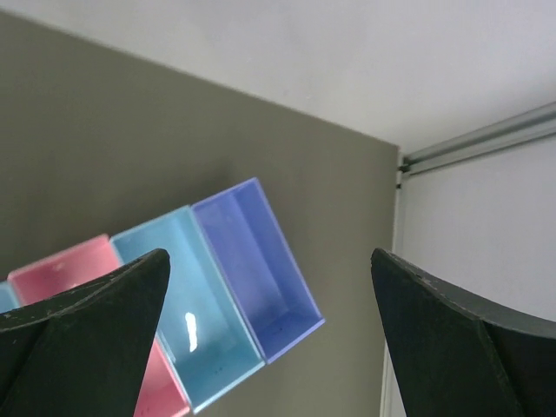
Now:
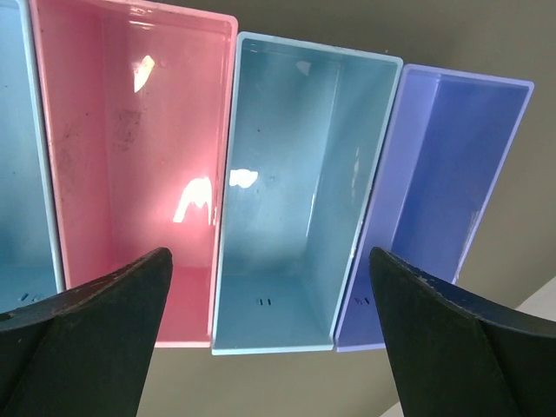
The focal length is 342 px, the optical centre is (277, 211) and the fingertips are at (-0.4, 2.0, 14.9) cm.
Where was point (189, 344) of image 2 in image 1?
[176, 415]
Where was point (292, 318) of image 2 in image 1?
[237, 365]
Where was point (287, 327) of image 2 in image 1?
[236, 371]
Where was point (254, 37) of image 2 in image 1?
[118, 237]
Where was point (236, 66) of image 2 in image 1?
[117, 254]
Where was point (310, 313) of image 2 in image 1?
[245, 355]
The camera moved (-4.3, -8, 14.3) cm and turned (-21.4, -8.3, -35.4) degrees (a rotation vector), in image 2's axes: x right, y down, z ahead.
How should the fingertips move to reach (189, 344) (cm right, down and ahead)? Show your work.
Same point in image 1: (176, 415)
Lens distortion: small
With the camera's turn undone = (176, 415) rotated by (21.4, 8.3, 35.4) degrees = (183, 204)
Disparity in y = 204 - 344 = -140 px
Pixels from centre = 204 - 211 = -7 px
Depth = (focal length · move down - pixels from centre · move ahead) / disparity = (342 · (-8) - (-7) · 14.3) / (-140) = (-2736 - (-100.1)) / (-140) = -2635.9 / (-140) = 18.8 cm
Right of the camera = (x - centre x) · depth / focal length = (189 - 277) · 18.8 / 342 = -4.8 cm
Down from the camera = (y - centre y) · depth / focal length = (344 - 211) · 18.8 / 342 = 7.3 cm
From the fingertips = (right, down, depth) - fingertips = (-4.8, 7.3, 18.8) - (-0.4, 2.0, 14.9) = (-4.4, 5.3, 3.9) cm
Would closing now pinch that exact spot? no
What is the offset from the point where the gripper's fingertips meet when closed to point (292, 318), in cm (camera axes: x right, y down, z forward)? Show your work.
Same point in image 1: (237, 365)
Lens distortion: small
With the camera's turn undone = (237, 365) rotated by (21.4, 8.3, 35.4) degrees = (248, 202)
Disparity in y = 202 - 318 = -116 px
Pixels from centre = 202 - 211 = -9 px
Depth = (focal length · move down - pixels from centre · move ahead) / disparity = (342 · (-8) - (-9) · 14.3) / (-116) = (-2736 - (-128.7)) / (-116) = -2607.3 / (-116) = 22.5 cm
Right of the camera = (x - centre x) · depth / focal length = (292 - 277) · 22.5 / 342 = 1.0 cm
Down from the camera = (y - centre y) · depth / focal length = (318 - 211) · 22.5 / 342 = 7.0 cm
From the fingertips = (right, down, depth) - fingertips = (1.0, 7.0, 22.5) - (-0.4, 2.0, 14.9) = (1.4, 5.0, 7.6) cm
Would closing now pinch that exact spot? no
